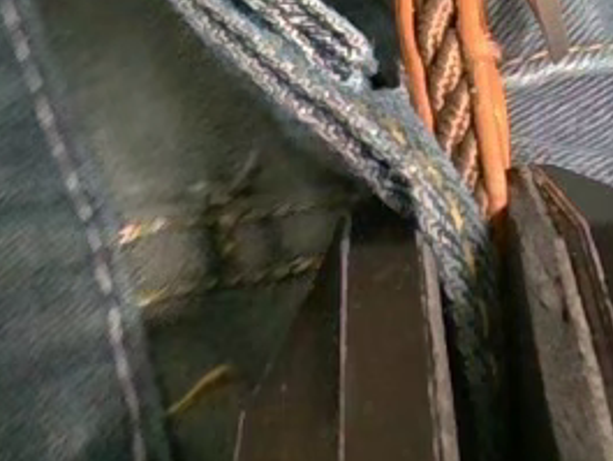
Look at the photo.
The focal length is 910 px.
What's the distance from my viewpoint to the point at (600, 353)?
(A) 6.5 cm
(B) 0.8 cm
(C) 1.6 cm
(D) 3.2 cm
(A)
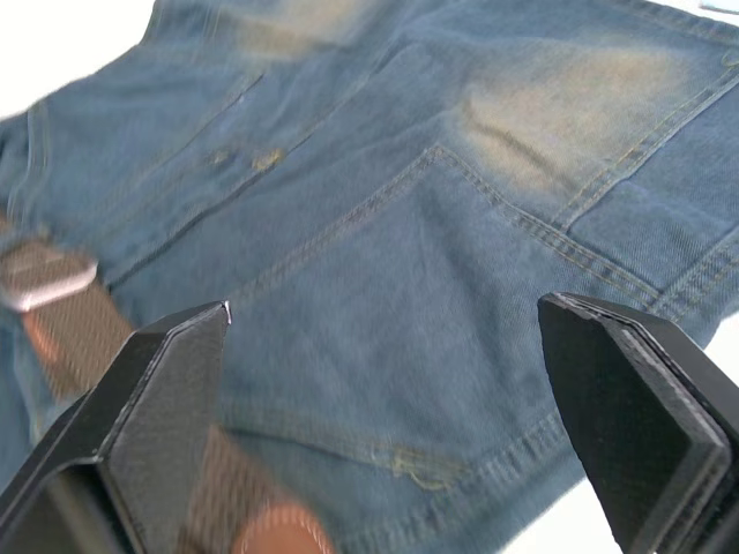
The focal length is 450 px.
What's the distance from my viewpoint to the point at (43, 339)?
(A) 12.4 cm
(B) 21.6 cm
(B)
